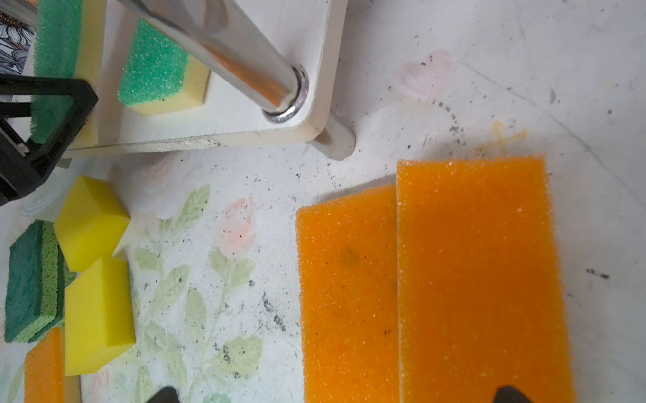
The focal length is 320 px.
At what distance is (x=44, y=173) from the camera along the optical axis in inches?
8.13

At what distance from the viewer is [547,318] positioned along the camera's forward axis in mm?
124

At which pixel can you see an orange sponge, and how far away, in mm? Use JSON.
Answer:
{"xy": [481, 290], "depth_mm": 134}

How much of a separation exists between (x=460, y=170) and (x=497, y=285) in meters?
0.052

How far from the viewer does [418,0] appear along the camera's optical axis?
22.4 cm

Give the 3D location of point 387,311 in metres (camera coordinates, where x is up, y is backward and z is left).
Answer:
(-0.055, -0.162, -0.034)

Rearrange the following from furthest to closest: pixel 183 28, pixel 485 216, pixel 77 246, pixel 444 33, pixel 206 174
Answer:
pixel 77 246 → pixel 206 174 → pixel 444 33 → pixel 485 216 → pixel 183 28

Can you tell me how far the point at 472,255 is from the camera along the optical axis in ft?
0.456

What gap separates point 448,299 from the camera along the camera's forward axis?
13.7cm

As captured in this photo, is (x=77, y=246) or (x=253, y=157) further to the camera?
(x=77, y=246)

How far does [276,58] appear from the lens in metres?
0.157

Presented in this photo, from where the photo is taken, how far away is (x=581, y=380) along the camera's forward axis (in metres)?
0.130

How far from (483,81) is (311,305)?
0.521 ft

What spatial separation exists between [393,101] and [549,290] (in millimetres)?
139

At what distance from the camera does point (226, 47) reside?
0.444 ft

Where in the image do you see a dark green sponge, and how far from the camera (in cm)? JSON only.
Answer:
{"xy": [30, 285], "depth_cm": 35.8}

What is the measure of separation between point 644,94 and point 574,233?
68mm

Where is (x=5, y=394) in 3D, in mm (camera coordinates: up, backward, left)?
(-240, -426, 420)

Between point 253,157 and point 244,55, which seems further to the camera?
point 253,157

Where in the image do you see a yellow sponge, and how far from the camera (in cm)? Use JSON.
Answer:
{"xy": [92, 221], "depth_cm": 33.6}
